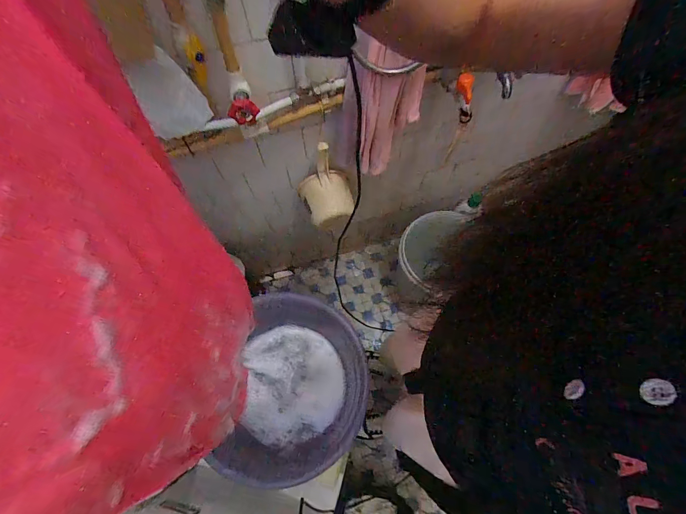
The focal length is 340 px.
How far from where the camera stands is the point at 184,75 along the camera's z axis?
1.798 ft

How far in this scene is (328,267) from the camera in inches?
58.04

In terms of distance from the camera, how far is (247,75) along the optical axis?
25.72 inches

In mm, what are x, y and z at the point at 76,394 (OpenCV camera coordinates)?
(-158, 81, 204)

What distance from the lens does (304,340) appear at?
941 mm

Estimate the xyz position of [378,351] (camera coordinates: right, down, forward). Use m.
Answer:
(0.137, 0.366, 1.326)

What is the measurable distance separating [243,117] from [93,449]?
1.686 feet

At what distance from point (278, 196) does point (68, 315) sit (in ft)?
2.724

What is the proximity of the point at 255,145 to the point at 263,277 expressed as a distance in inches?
28.61

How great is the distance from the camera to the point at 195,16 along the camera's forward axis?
19.51 inches

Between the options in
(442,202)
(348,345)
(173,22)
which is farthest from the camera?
(442,202)

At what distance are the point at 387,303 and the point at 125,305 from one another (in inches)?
48.58

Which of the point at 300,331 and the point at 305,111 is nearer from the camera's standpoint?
the point at 305,111

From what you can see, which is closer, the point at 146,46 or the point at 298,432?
the point at 146,46

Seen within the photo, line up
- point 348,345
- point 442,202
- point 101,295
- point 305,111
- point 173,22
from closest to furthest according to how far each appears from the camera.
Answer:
point 101,295
point 173,22
point 305,111
point 348,345
point 442,202

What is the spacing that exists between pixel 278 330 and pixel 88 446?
0.728 meters

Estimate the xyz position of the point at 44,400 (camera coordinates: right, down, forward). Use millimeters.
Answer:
(-160, 77, 184)

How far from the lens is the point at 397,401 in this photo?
125.0 centimetres

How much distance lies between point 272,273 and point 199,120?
882 millimetres

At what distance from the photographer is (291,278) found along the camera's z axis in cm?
146.8

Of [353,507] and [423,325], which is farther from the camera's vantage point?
[423,325]

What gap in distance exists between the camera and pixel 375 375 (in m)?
1.288

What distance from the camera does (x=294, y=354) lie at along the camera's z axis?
915 millimetres
